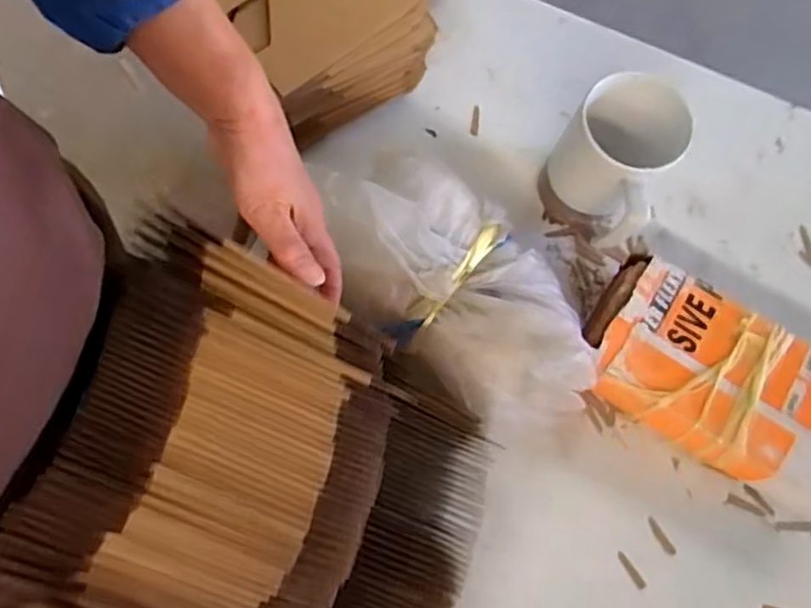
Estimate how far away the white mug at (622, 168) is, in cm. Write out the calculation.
Edges: (657, 78), (576, 229)
True size ~ 14.3 cm
Size in pixels = sqrt((657 - 576)**2 + (229 - 78)**2) = 171 px
Focal length ~ 650 px
Distance from the camera = focal length * true size / size in pixels = 650 * 14.3 / 171 = 54.4 cm
